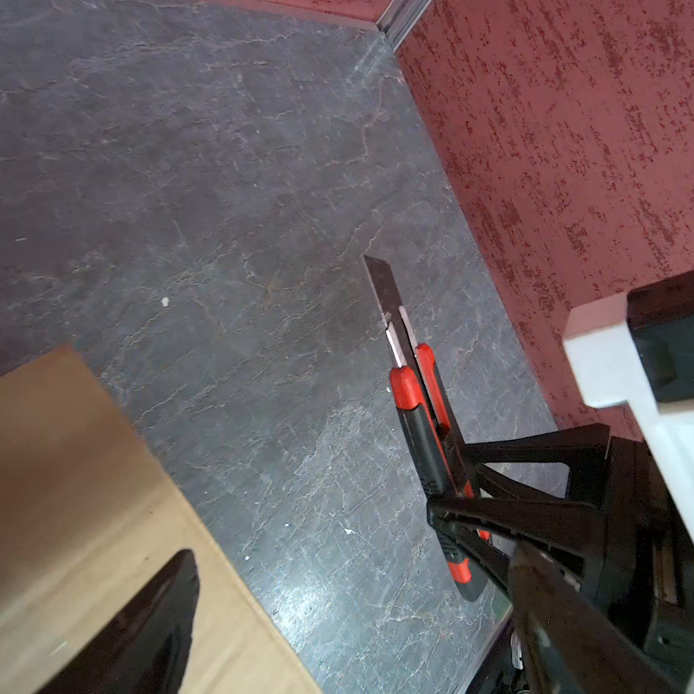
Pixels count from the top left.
The distance separating the knife at pixel (423,414) from the fingertips is 3.7 in.
The range from the camera to the express box at pixel (13,480) is 4.7 in.
